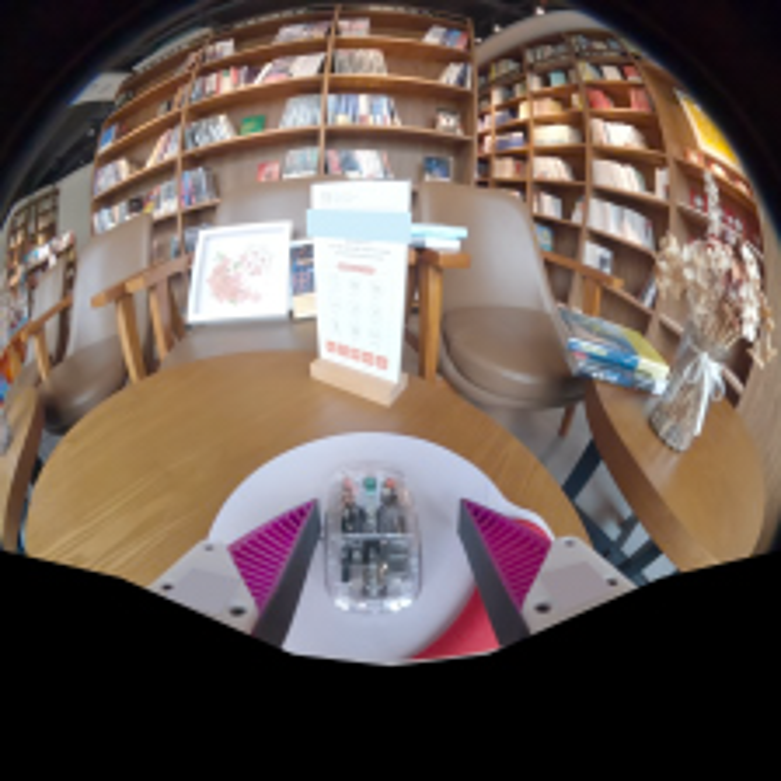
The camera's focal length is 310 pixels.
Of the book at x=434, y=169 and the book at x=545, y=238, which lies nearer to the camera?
book at x=434, y=169
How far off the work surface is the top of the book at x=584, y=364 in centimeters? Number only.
2.6
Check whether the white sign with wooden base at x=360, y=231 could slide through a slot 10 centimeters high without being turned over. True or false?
False.
